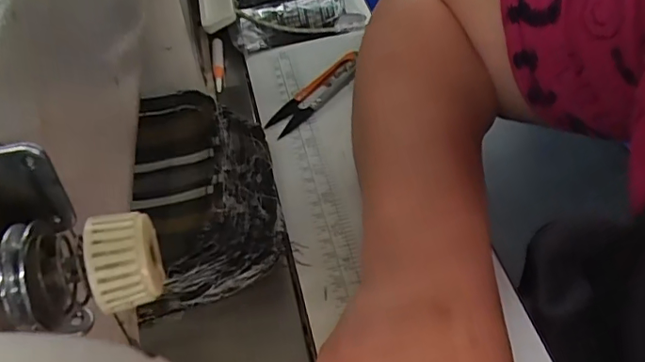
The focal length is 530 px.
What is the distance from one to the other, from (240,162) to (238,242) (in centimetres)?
6.1

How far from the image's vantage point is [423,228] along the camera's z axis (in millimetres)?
246

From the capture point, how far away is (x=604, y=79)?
271mm

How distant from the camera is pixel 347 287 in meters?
0.308

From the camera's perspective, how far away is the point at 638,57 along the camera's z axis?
24.4cm

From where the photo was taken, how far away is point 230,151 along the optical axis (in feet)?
1.022

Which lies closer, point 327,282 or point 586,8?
point 586,8

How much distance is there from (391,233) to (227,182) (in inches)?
3.85

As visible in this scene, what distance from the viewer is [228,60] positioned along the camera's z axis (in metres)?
0.419

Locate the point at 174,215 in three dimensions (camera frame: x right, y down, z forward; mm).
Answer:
(-77, 18, 277)

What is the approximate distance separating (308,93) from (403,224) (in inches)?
7.08

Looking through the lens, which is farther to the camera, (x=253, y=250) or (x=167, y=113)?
(x=167, y=113)

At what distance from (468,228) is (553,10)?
12.8 cm

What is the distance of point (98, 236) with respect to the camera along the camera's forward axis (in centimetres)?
8.0

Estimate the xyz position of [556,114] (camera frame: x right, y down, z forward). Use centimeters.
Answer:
(13.7, -3.9, 31.3)

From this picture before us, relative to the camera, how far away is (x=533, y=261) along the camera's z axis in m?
0.503

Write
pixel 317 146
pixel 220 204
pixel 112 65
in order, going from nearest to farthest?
pixel 112 65 < pixel 220 204 < pixel 317 146

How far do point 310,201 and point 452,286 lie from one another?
0.459 feet

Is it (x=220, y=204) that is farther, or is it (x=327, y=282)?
(x=327, y=282)

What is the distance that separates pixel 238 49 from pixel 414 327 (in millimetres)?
287

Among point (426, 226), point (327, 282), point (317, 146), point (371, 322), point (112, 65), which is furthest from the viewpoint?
point (317, 146)

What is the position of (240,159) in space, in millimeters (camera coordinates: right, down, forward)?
(-49, -13, 315)

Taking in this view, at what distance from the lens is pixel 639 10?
0.237 m
